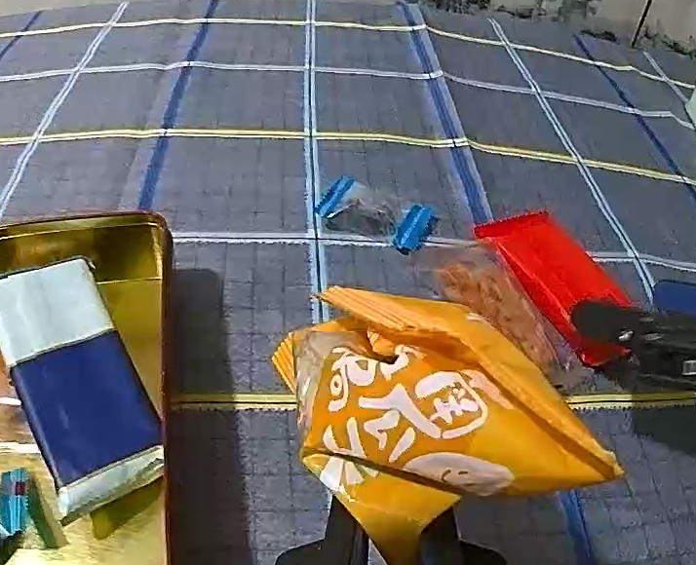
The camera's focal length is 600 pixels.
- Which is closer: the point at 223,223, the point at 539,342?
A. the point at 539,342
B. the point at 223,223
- A. the point at 539,342
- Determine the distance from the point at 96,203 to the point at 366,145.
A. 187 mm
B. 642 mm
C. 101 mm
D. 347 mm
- A. 187 mm
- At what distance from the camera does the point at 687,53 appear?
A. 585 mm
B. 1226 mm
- B. 1226 mm
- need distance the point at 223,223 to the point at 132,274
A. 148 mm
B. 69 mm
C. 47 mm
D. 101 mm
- B. 69 mm
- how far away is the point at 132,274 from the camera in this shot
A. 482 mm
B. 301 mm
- B. 301 mm
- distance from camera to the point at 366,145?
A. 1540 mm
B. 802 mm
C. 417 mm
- C. 417 mm
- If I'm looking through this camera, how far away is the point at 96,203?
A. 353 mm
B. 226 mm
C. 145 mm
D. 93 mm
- A. 353 mm
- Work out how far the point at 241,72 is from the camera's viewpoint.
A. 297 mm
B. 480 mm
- B. 480 mm
